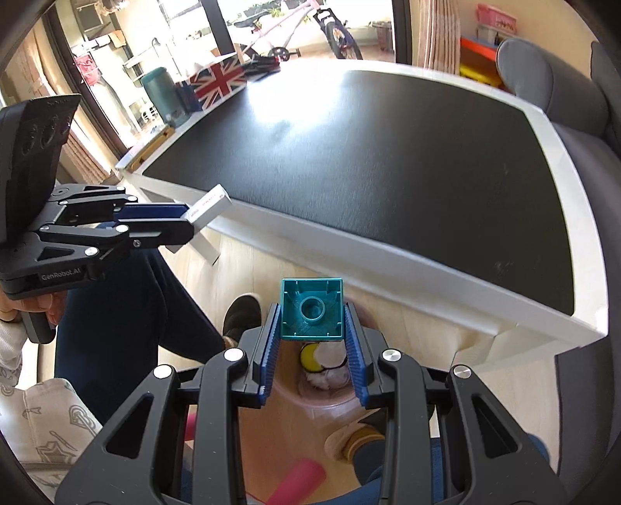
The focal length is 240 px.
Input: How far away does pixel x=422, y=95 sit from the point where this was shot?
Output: about 31.7 cm
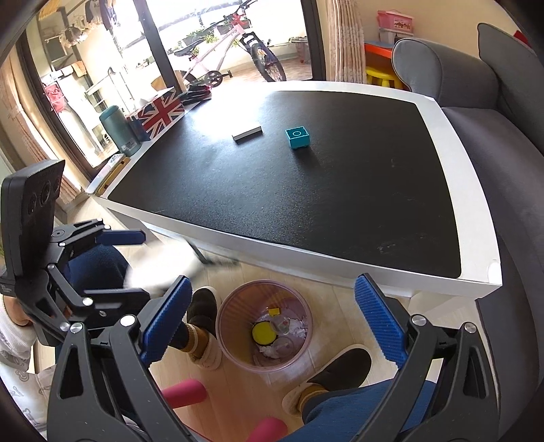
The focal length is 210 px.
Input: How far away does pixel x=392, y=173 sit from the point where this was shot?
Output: about 25.3 cm
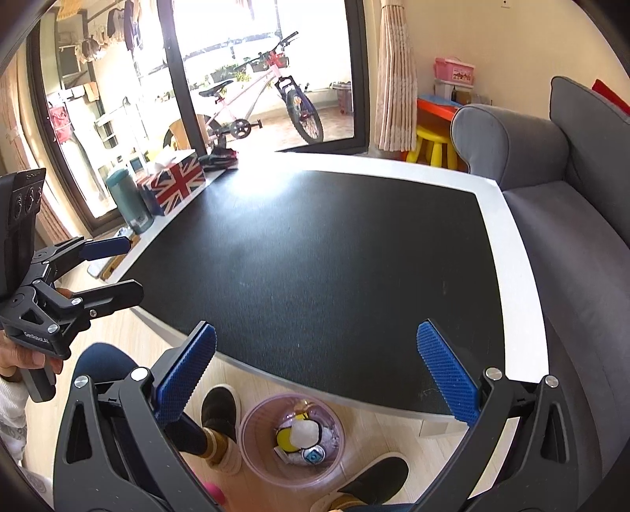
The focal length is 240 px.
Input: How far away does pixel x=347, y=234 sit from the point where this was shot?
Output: about 38.2 cm
